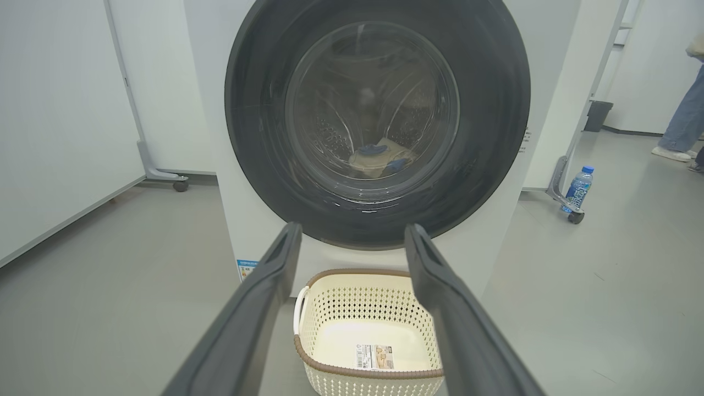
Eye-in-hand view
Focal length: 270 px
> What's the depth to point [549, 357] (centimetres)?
approx. 56.5cm
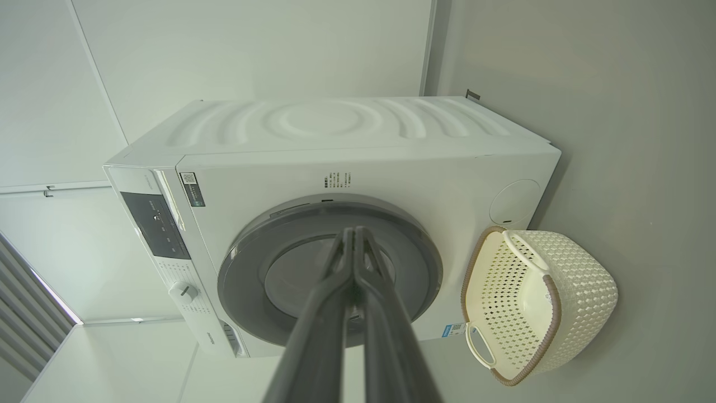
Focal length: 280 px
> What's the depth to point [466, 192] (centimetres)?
approx. 51.9cm
